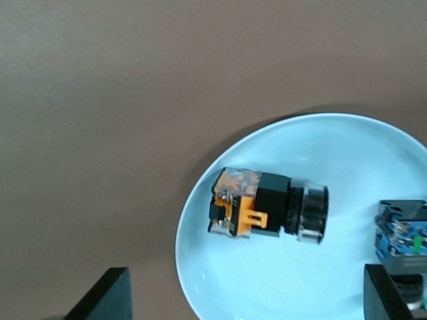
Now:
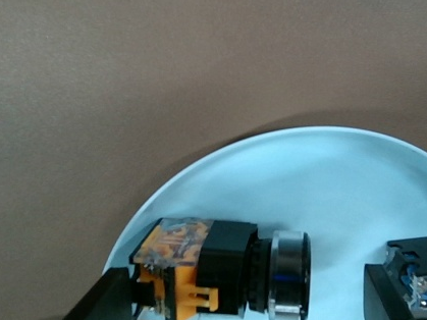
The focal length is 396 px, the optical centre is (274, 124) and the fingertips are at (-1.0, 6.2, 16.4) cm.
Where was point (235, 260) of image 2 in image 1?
[279, 197]
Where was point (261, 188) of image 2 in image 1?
[296, 153]
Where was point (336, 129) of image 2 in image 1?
[353, 117]
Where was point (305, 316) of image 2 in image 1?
[321, 239]
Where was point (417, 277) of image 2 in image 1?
[398, 222]
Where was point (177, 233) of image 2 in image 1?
[238, 178]
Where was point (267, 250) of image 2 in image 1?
[300, 194]
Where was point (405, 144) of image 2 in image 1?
[399, 131]
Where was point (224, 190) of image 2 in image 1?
[270, 152]
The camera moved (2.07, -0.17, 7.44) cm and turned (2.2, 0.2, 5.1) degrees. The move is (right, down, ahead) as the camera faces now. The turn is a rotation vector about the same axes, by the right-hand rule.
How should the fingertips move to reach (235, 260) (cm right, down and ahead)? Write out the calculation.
Match in image 1: (279, 197)
Lens distortion: small
Without the rotation = (279, 197) rotated by (-2.2, -0.2, -5.1) degrees = (285, 212)
Disparity in x = 285 - 235 = 50 px
Pixels from centre = 285 - 274 = 11 px
Depth = (focal length * move right - pixels from centre * move ahead) / disparity = (396 * 2.07 - 11 * 7.44) / 50 = (819.72 - 81.84) / 50 = 737.88 / 50 = 14.8 cm
Right of the camera = (x - centre x) * depth / focal length = (235 - 274) * 14.8 / 396 = -1.5 cm
Down from the camera = (y - centre y) * depth / focal length = (260 - 124) * 14.8 / 396 = 5.1 cm
From the fingertips = (right, down, depth) - fingertips = (-1.5, 5.1, 14.8) - (-1.0, 6.2, 16.4) = (-0.5, -1.1, -1.6) cm
Would closing now pinch that exact spot? maybe
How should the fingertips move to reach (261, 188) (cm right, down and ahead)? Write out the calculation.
Match in image 1: (296, 153)
Lens distortion: small
Without the rotation = (296, 153) rotated by (-2.2, -0.2, -5.1) degrees = (298, 166)
Disparity in x = 298 - 261 = 37 px
Pixels from centre = 298 - 274 = 24 px
Depth = (focal length * move right - pixels from centre * move ahead) / disparity = (396 * 2.07 - 24 * 7.44) / 37 = (819.72 - 178.56) / 37 = 641.16 / 37 = 17.3 cm
Right of the camera = (x - centre x) * depth / focal length = (261 - 274) * 17.3 / 396 = -0.6 cm
Down from the camera = (y - centre y) * depth / focal length = (188 - 124) * 17.3 / 396 = 2.8 cm
From the fingertips = (right, down, depth) - fingertips = (-0.6, 2.8, 17.3) - (-1.0, 6.2, 16.4) = (0.4, -3.4, 0.9) cm
Would closing now pinch that exact spot? no
